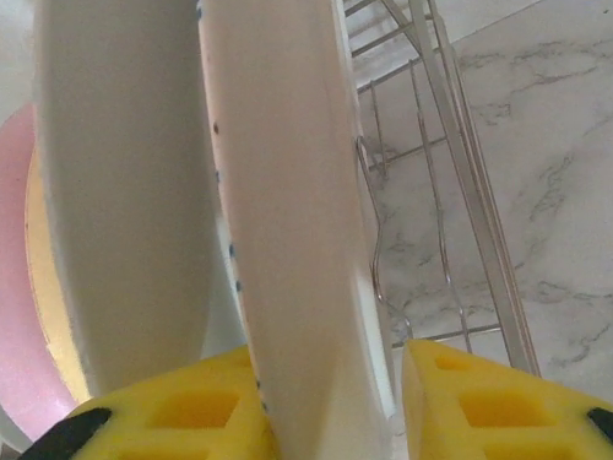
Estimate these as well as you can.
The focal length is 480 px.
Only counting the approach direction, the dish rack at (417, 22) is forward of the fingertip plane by 23.5 cm.
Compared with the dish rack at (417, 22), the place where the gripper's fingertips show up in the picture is lower.
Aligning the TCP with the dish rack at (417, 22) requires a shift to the right.
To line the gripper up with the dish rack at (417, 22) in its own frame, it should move 3.9 cm right and 3.4 cm up.
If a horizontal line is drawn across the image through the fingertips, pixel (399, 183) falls above it.
